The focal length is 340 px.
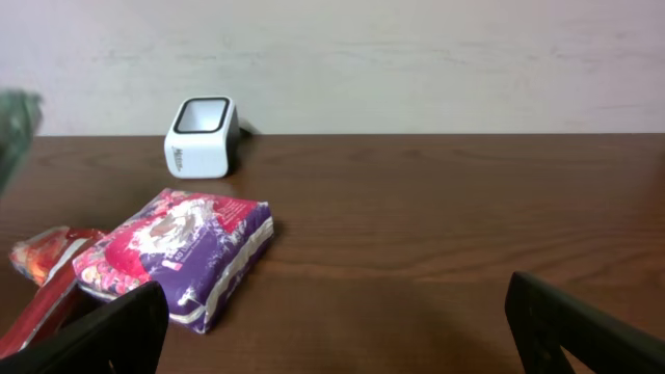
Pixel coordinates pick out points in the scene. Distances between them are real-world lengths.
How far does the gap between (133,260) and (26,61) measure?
540 mm

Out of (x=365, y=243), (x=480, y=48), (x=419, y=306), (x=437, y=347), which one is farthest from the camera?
(x=480, y=48)

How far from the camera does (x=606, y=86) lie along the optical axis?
54.6cm

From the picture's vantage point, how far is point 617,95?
1.808ft

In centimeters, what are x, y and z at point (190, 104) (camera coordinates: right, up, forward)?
(-20.7, 12.1, 50.2)

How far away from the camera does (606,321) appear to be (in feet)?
0.211

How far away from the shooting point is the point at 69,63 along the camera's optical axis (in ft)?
1.846

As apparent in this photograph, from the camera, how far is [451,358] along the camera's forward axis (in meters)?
0.244

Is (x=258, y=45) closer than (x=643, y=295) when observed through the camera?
No

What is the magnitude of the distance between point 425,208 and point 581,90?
1.251 ft

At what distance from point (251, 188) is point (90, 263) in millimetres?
216

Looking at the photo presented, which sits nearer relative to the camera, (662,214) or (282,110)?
(662,214)

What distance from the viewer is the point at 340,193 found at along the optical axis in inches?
17.23

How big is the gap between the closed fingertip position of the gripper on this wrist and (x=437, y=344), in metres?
0.199

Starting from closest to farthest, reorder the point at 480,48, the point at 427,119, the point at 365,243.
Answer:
the point at 365,243 → the point at 480,48 → the point at 427,119

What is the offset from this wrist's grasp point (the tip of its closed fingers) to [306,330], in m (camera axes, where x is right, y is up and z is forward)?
(-0.019, -0.082, 0.175)

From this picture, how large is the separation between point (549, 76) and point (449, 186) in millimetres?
285

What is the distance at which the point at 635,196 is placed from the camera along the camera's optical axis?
1.337ft

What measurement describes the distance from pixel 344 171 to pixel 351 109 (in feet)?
0.485

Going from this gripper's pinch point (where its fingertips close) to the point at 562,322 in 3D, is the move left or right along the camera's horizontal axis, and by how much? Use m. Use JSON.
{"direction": "right", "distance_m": 0.050}

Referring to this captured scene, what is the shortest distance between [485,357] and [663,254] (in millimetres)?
233

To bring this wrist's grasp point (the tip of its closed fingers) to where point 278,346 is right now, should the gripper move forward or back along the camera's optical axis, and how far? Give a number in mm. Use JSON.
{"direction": "forward", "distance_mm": 164}

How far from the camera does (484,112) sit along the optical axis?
0.576 metres

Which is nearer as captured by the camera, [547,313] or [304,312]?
[547,313]

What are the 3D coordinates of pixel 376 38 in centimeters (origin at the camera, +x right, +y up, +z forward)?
(7.3, 22.8, 52.2)

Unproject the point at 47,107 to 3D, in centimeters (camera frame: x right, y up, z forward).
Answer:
(-51.3, 14.2, 60.7)

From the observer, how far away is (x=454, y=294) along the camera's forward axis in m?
0.294
